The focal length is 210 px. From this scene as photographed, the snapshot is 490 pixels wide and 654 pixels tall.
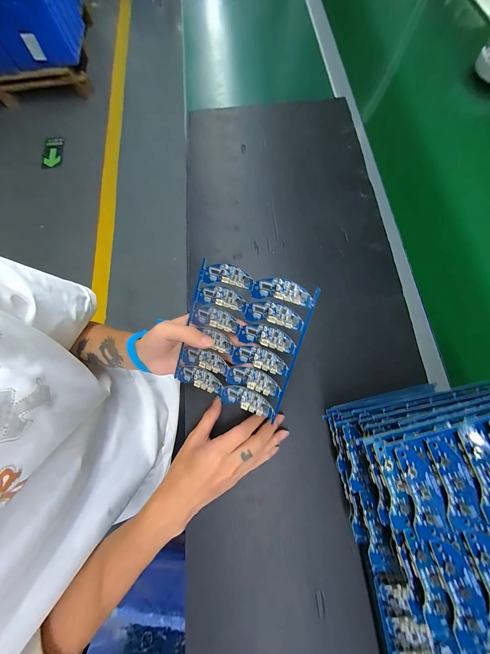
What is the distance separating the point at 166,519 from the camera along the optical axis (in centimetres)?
23.6

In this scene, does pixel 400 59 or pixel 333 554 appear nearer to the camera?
pixel 333 554

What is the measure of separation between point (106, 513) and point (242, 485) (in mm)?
308

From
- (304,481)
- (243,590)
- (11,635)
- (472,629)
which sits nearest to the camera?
(472,629)

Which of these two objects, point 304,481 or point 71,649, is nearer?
point 71,649

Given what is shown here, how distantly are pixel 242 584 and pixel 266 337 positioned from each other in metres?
0.457

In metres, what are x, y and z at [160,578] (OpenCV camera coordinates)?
(-0.287, 0.857, 0.711)

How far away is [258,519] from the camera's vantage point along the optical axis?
44.1cm

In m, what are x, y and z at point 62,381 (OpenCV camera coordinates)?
(-0.221, 0.066, 0.253)

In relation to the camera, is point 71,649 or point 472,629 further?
point 71,649

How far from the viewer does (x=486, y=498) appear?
0.157 m

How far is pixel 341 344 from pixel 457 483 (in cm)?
30.8

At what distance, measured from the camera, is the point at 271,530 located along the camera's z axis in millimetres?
419

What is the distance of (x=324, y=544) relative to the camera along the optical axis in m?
0.375

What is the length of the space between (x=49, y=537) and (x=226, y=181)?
1.854ft

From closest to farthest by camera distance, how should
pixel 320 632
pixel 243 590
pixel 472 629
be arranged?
pixel 472 629, pixel 320 632, pixel 243 590

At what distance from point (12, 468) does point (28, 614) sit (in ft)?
0.434

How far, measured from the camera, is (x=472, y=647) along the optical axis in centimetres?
14.1

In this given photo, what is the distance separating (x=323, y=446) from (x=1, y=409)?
0.531 metres

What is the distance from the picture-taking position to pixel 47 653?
0.677 ft

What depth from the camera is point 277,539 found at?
0.405 meters

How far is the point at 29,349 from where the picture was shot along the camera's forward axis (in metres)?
0.225

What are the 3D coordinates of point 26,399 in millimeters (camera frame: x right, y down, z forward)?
(-210, 70, 201)
